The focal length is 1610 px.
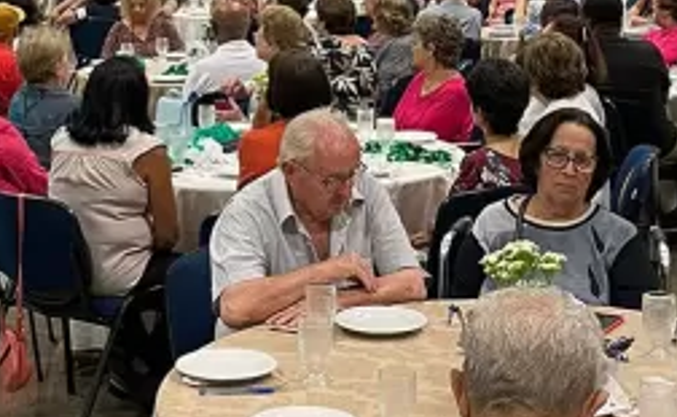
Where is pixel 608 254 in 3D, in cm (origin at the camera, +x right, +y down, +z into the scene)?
(67, 12, 406)

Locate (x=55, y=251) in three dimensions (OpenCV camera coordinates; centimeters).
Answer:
(-89, 14, 503)

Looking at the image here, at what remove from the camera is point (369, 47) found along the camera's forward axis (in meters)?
8.51

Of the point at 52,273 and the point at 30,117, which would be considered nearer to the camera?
the point at 52,273

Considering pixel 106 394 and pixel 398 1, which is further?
pixel 398 1

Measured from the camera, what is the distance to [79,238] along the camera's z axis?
5.00 meters

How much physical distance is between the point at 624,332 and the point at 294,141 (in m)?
0.98

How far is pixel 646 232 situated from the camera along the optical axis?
4613 mm

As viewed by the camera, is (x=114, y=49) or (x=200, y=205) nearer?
(x=200, y=205)

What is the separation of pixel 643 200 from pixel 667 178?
2227 millimetres

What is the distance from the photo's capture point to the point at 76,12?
1230cm

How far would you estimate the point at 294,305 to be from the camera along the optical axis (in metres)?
3.86

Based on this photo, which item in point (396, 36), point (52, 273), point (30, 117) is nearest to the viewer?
point (52, 273)

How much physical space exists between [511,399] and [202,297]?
210 cm

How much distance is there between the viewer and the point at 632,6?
1241cm

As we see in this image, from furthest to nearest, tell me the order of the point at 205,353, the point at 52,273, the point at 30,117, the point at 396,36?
the point at 396,36 → the point at 30,117 → the point at 52,273 → the point at 205,353

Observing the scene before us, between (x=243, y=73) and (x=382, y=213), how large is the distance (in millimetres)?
3356

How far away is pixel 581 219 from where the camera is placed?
4.07m

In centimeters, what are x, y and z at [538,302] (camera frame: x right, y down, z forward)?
(26, 12, 213)

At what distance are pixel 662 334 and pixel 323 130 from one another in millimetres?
1066

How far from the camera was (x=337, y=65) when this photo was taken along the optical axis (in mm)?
7549

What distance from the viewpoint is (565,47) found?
6180mm

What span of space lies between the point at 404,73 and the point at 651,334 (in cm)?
486
